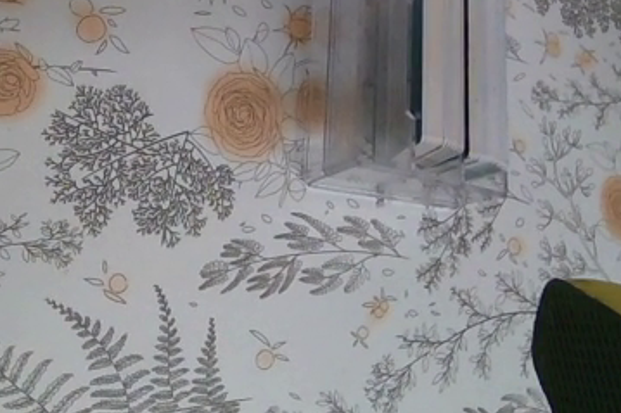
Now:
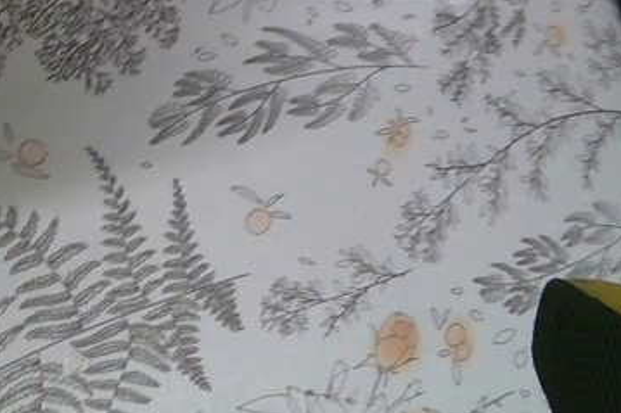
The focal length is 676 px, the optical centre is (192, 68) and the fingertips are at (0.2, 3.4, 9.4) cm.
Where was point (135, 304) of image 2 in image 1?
[168, 407]
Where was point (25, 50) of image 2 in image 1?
[125, 208]
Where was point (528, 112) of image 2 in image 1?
[484, 305]
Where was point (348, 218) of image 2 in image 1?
[331, 368]
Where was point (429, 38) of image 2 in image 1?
[414, 236]
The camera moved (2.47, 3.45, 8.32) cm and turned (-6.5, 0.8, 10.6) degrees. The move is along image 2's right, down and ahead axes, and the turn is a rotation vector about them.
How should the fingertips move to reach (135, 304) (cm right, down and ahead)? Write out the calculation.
Same point in image 1: (168, 407)
Lens distortion: small
With the camera's turn undone = (168, 407) rotated by (6.5, -0.8, -10.6) degrees = (213, 316)
Parallax in x = 213 - 135 = 78 px
Pixels from centre = 213 - 192 = 21 px
Depth = (focal length * move right - pixels from centre * move ahead) / parallax = (676 * 2.47 - 21 * 8.32) / 78 = (1669.72 - 174.72) / 78 = 1495 / 78 = 19.2 cm
Right of the camera = (x - centre x) * depth / focal length = (135 - 192) * 19.2 / 676 = -1.6 cm
Down from the camera = (y - centre y) * depth / focal length = (304 - 68) * 19.2 / 676 = 6.7 cm
From the fingertips = (right, down, depth) - fingertips = (-1.6, 6.7, 19.2) - (0.2, 3.4, 9.4) = (-1.8, 3.3, 9.8) cm
If I closed now, would that point be between the fingertips? no
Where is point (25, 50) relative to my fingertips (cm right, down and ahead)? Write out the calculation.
Same point in image 1: (125, 208)
Lens distortion: small
With the camera's turn undone = (125, 208) rotated by (6.5, -0.8, -10.6) degrees = (136, 141)
Parallax in x = 136 - 25 = 111 px
Pixels from centre = 136 - 192 = -56 px
Depth = (focal length * move right - pixels from centre * move ahead) / parallax = (676 * 2.47 - (-56) * 8.32) / 111 = (1669.72 - (-465.92)) / 111 = 2135.64 / 111 = 19.2 cm
Right of the camera = (x - centre x) * depth / focal length = (25 - 192) * 19.2 / 676 = -4.7 cm
Down from the camera = (y - centre y) * depth / focal length = (50 - 68) * 19.2 / 676 = -0.5 cm
From the fingertips = (right, down, depth) - fingertips = (-4.7, -0.5, 19.2) - (0.2, 3.4, 9.4) = (-4.9, -3.9, 9.8) cm
If I closed now, would that point be between the fingertips? no
